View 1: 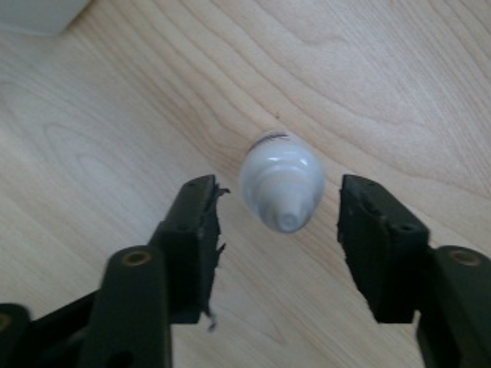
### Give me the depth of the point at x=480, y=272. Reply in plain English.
I'd estimate 6.3 cm.

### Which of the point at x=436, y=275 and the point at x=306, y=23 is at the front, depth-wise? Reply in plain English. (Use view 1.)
The point at x=436, y=275, by the look of it.

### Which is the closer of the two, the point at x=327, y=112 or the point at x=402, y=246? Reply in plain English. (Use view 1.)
Should be the point at x=402, y=246.

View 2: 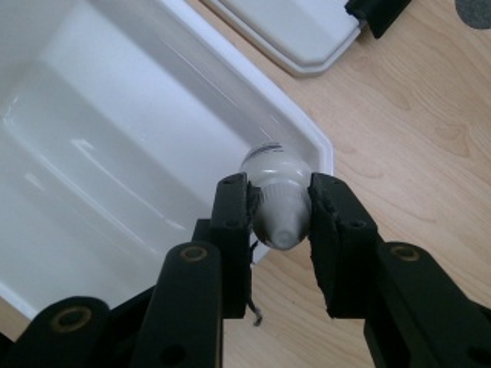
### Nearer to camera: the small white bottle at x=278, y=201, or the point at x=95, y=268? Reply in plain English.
The small white bottle at x=278, y=201 is nearer.

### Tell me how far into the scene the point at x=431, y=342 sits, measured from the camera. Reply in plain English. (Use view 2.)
I'd say 4.9 cm.

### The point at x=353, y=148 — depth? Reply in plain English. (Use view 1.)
Close to 16.0 cm.

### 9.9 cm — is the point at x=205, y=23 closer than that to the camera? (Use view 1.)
no

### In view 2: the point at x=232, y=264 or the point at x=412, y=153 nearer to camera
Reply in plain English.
the point at x=232, y=264

